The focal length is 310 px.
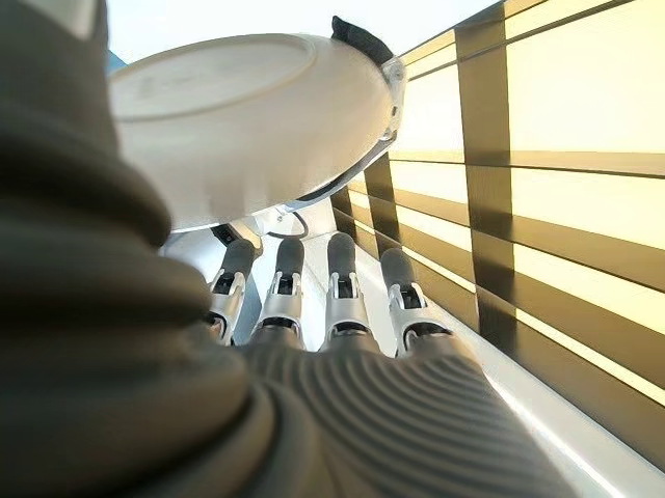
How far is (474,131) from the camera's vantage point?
0.64m

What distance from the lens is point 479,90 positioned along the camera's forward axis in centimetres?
60.5

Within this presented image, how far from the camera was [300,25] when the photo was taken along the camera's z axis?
1.234 feet
